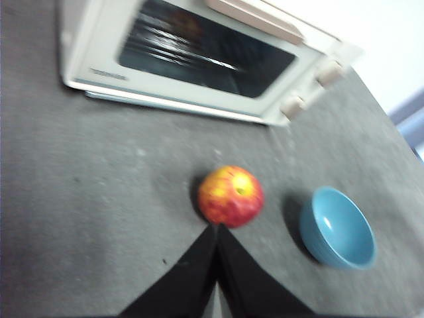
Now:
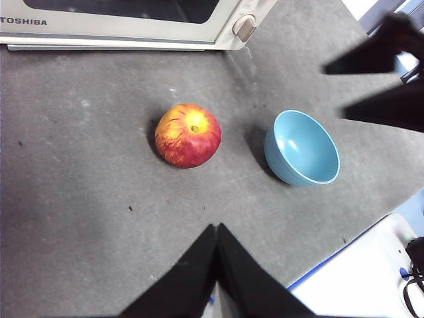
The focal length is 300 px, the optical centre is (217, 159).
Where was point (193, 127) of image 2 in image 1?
[238, 189]
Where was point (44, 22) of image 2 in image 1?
[122, 77]
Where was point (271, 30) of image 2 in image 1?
[309, 113]
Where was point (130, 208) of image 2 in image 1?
[164, 261]
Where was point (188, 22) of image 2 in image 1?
[240, 95]
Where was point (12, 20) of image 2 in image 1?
[98, 71]
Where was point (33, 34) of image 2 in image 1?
[111, 86]
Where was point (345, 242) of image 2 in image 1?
out of view
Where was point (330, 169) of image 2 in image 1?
[366, 252]
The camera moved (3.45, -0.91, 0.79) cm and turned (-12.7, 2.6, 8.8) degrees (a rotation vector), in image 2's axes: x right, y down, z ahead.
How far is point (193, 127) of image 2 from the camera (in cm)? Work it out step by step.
Same point in image 1: (238, 189)
Lens distortion: small
With the camera's turn undone = (238, 189) rotated by (12.7, -2.6, -8.8) degrees = (224, 120)
Disparity in x = 224 - 193 = 31 px
Pixels from centre = 224 - 217 = 7 px
Depth = (focal length * move right - pixels from centre * move ahead) / disparity = (300 * 3.45 - 7 * 0.79) / 31 = (1035 - 5.53) / 31 = 1029.47 / 31 = 33.2 cm
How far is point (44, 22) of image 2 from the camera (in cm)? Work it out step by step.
Same point in image 1: (122, 77)
Lens distortion: small
With the camera's turn undone = (122, 77) rotated by (12.7, -2.6, -8.8) degrees = (80, 17)
Disparity in x = 80 - 44 = 36 px
Pixels from centre = 80 - 217 = -137 px
Depth = (focal length * move right - pixels from centre * move ahead) / disparity = (300 * 3.45 - (-137) * 0.79) / 36 = (1035 - (-108.23)) / 36 = 1143.23 / 36 = 31.8 cm
